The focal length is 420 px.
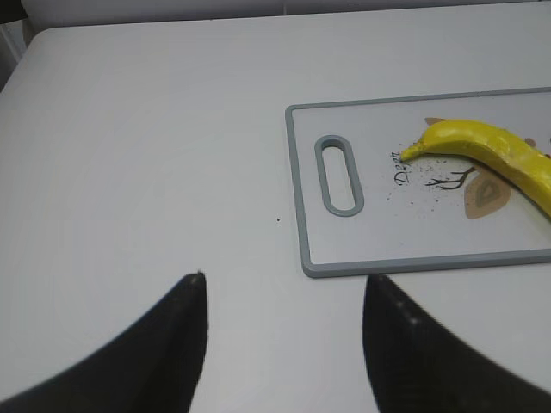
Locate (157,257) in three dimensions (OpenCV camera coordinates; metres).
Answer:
(-0.111, 0.058, 0.387)

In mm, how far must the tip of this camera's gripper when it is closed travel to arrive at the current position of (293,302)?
244

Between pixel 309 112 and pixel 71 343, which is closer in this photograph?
pixel 71 343

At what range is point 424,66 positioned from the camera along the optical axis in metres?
0.548

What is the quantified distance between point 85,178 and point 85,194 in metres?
0.023

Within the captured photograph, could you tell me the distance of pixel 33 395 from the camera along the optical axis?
0.209ft

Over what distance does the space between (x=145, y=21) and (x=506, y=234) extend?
576 millimetres

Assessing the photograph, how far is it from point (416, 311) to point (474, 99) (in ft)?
1.537

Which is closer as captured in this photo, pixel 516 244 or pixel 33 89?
pixel 516 244

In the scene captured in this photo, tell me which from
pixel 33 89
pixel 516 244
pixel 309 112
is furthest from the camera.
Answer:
pixel 33 89

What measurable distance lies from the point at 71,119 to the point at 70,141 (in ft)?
0.127

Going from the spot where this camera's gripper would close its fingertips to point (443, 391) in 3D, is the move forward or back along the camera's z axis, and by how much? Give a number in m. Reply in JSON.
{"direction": "back", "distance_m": 0.052}

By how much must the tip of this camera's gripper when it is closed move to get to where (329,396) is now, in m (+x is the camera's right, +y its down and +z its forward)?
(0.035, 0.115, 0.191)

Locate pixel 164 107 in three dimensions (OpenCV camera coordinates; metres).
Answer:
(-0.139, -0.106, 0.517)

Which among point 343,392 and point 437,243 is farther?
point 437,243

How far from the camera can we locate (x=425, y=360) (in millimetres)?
77

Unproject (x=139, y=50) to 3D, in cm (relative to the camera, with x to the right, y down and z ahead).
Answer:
(-19.4, -20.0, 59.3)

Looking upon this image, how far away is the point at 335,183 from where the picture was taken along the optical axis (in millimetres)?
429

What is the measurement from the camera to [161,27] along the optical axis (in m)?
0.626

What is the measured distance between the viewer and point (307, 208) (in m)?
0.409

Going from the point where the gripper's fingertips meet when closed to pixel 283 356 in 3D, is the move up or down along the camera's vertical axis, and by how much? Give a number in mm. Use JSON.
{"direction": "down", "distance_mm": 94}

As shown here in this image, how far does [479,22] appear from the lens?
60.7cm

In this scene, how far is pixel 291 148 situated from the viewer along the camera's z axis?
0.460 metres

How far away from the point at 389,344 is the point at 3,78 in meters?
0.718

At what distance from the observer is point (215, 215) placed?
414 millimetres

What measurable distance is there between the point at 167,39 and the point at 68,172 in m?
0.259

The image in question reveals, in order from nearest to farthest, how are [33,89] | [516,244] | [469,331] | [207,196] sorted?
1. [469,331]
2. [516,244]
3. [207,196]
4. [33,89]
